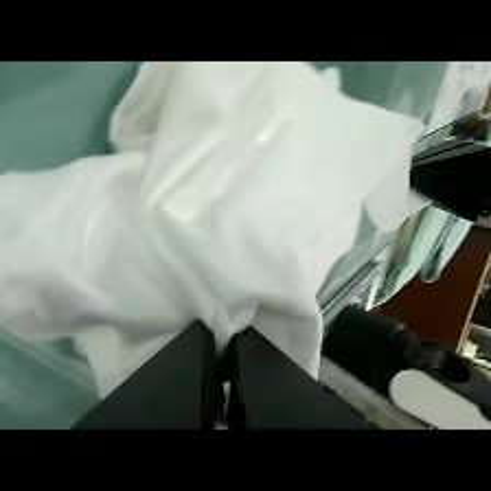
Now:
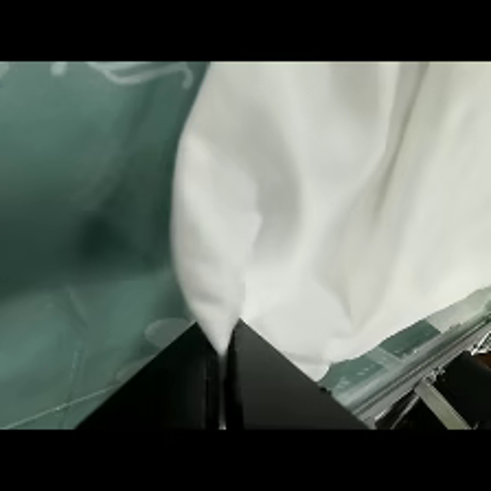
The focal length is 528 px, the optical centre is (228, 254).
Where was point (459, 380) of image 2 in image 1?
[346, 342]
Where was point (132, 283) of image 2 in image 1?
out of view
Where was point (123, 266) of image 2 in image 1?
out of view
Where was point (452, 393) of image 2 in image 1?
[343, 358]
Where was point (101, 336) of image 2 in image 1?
out of view
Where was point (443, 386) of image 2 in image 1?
[333, 355]
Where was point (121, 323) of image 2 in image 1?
out of view
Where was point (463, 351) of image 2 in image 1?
[344, 312]
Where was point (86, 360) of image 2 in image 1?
out of view
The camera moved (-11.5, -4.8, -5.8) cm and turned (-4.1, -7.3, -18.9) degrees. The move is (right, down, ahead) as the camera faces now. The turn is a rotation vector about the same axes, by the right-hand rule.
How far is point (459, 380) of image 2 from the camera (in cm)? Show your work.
Same point in image 1: (346, 342)
Lens distortion: small
With the camera's turn undone = (346, 342) rotated by (4.1, 7.3, 18.9) degrees = (386, 352)
Shift in x = 386 − 459 = -73 px
Pixels from centre = 386 − 228 = 158 px
Depth = (focal length × move right − pixels from centre × move ahead) ÷ shift = (528 × (-11.5) − 158 × (-5.8)) ÷ (-73) = (-6072 − (-916.4)) ÷ (-73) = -5155.6 ÷ (-73) = 70.6 cm
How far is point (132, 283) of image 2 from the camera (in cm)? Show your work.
Same point in image 1: out of view, so can't triangulate
Estimated depth ≈ 17.0 cm
